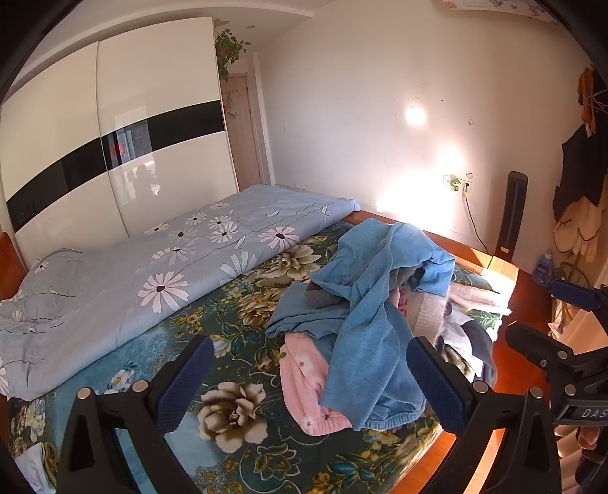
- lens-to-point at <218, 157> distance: 6 feet
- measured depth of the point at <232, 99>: 9 feet
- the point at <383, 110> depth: 5 feet
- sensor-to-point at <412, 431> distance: 1 foot
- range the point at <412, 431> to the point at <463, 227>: 6 feet
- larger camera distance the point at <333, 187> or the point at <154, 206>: The point at <333, 187>
